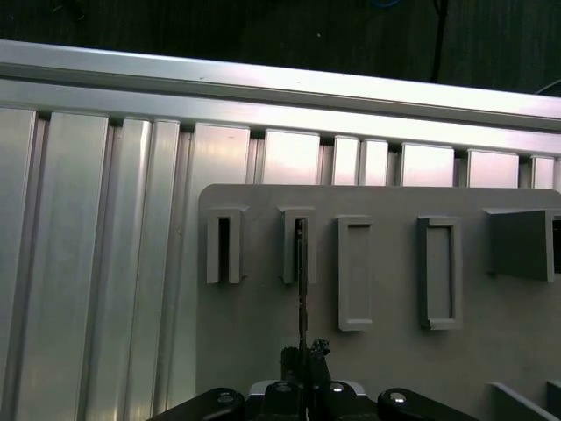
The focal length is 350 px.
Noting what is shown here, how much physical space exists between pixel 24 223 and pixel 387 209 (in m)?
0.198

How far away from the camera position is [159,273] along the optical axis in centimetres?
18.9

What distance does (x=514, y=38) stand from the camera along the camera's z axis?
1.100m

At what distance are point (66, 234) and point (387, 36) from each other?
1.137 m

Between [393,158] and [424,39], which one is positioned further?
[424,39]

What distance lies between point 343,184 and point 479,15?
1249 millimetres

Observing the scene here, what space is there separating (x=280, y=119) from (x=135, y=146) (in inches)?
3.24

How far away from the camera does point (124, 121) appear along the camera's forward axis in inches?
7.54

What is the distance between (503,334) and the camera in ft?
0.626

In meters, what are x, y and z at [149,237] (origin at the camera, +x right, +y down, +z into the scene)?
(-0.071, 0.012, 0.190)

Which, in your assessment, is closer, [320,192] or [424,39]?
[320,192]

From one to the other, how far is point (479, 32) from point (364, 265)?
1.247 metres

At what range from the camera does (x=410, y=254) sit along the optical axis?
190 millimetres

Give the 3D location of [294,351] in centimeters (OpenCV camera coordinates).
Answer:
(0.7, 6.3, 16.1)

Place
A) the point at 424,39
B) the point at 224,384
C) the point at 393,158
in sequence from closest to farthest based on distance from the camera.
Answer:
the point at 224,384 → the point at 393,158 → the point at 424,39

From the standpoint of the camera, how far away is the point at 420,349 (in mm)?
188

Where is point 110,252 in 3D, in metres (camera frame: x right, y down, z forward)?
(-0.092, 0.020, 0.189)

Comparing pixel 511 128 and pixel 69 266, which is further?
pixel 511 128

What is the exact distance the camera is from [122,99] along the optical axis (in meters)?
0.192

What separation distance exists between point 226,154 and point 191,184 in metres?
0.025

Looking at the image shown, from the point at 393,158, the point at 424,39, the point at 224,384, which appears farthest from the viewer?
the point at 424,39

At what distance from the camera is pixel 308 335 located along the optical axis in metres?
0.184

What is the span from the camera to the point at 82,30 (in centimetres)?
101.4
